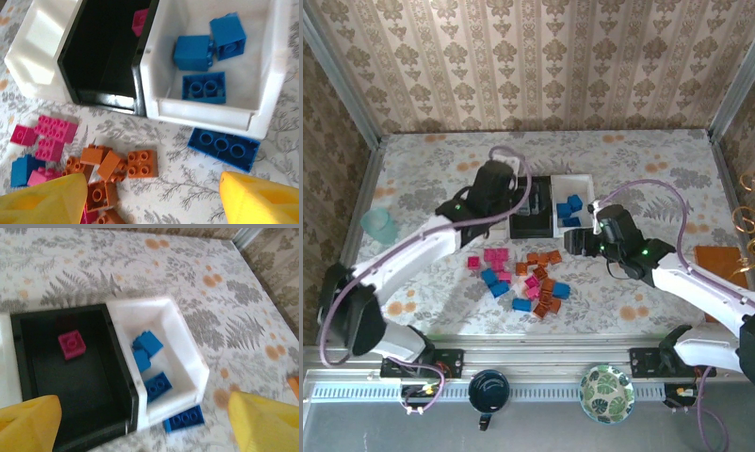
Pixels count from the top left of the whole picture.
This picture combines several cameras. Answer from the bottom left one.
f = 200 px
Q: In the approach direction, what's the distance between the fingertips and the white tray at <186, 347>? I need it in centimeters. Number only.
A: 20.3
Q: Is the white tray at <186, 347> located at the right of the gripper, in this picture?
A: Yes
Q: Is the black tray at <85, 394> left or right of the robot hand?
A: left
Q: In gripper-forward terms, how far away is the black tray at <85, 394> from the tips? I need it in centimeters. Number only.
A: 15.0
